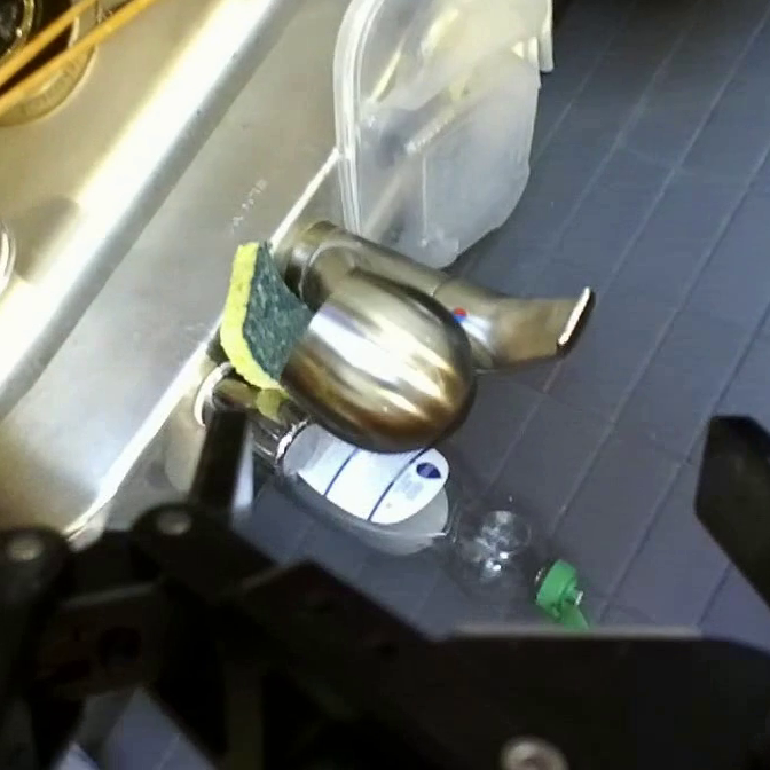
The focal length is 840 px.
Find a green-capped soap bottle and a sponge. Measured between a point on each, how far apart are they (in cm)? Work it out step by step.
Green-capped soap bottle: at (383, 488), depth ~ 52.5 cm
Sponge: at (267, 316), depth ~ 46.7 cm
Offset in the image plane ~ 12.5 cm
Depth offset = 52.5 - 46.7 = 5.8 cm
Total distance = sqrt(offset in the image plane**2 + depth offset**2) = sqrt(12.5**2 + 5.8**2) = 13.8 cm
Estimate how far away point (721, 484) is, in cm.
15.4
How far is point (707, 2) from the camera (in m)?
0.64
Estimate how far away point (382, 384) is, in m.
0.25
